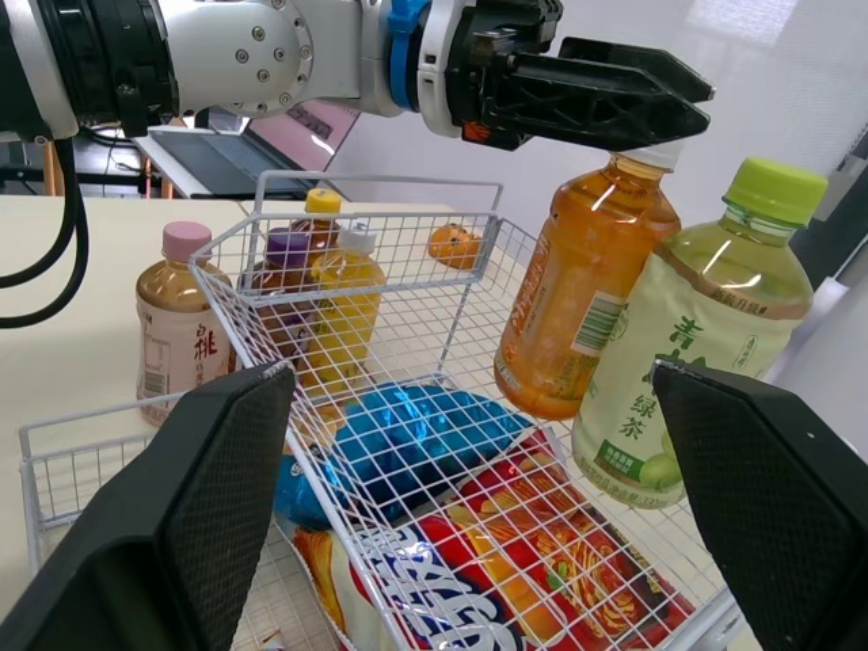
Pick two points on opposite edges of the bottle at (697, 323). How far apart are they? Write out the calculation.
Real span ≈ 5.7 cm
Opposite edges: (637, 283), (767, 370)
Span in the image = √((767 - 637)² + (370 - 283)²) = 156 px
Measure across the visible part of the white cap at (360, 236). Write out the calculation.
Real span ≈ 2.8 cm
Opposite edges: (340, 232), (376, 239)
Span in the image = √((376 - 340)² + (239 - 232)²) = 37 px
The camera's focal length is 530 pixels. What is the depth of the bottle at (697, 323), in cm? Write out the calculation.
Depth = focal length × real span / span in the image = 530 × 5.7 / 156 = 19.4 cm
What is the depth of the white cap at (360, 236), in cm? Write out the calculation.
Depth = focal length × real span / span in the image = 530 × 2.8 / 37 = 40.1 cm
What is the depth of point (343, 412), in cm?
31.4
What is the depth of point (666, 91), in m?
0.185
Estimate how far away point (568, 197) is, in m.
0.232
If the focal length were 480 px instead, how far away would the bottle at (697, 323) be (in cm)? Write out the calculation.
Depth = focal length × real span / span in the image = 480 × 5.7 / 156 = 17.5 cm
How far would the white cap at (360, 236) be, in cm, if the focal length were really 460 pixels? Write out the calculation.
Depth = focal length × real span / span in the image = 460 × 2.8 / 37 = 34.8 cm
